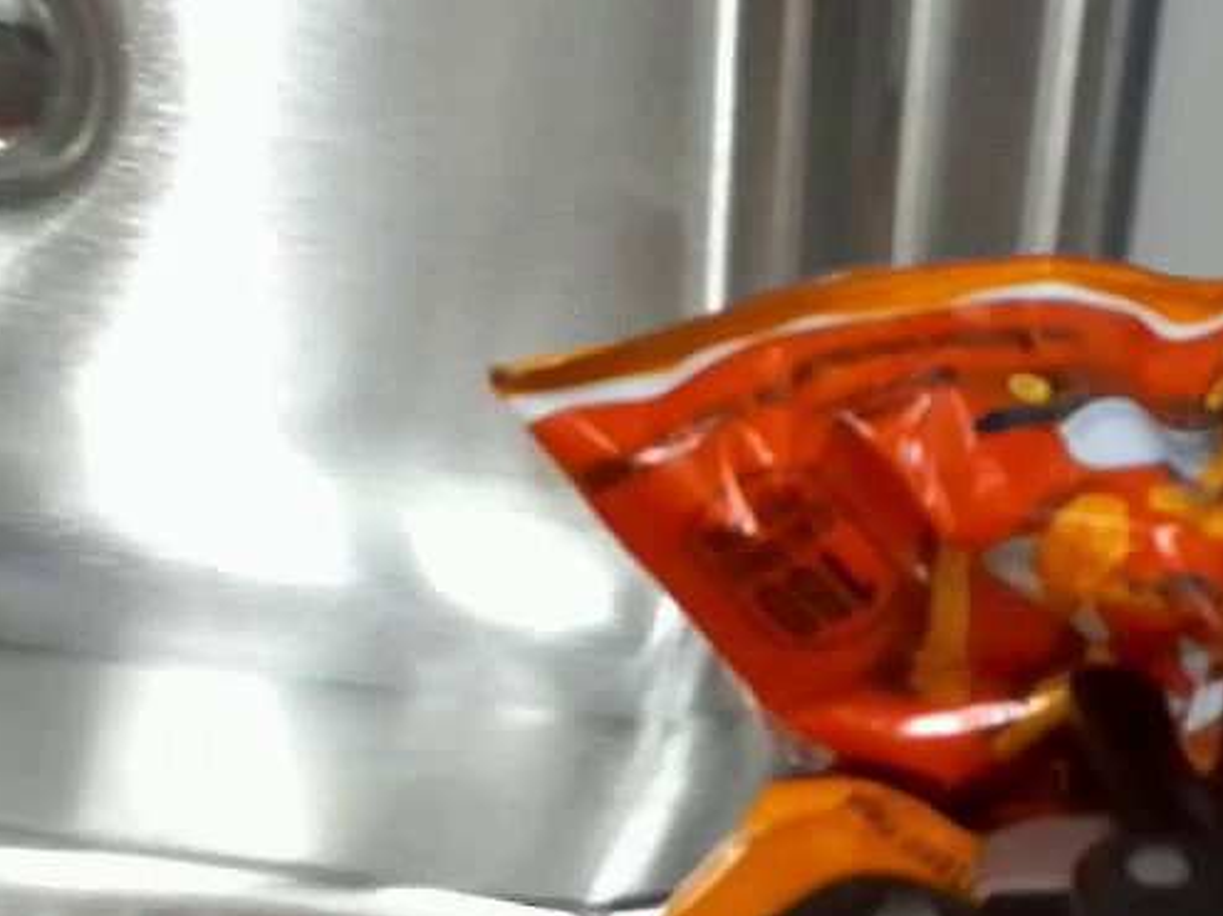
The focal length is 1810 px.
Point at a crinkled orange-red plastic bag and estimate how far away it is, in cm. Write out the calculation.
Pixel: (971, 479)
Edge pixels: (1084, 263), (1163, 684)
Apparent span = sqrt((1163 - 1084)^2 + (684 - 263)^2) = 428 px
Physical span: about 3.8 cm
Distance from the camera = focal length * physical span / apparent span = 1810 * 3.8 / 428 = 16.1 cm
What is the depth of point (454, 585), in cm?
37.9
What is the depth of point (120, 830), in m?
0.33
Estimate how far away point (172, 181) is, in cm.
37.2
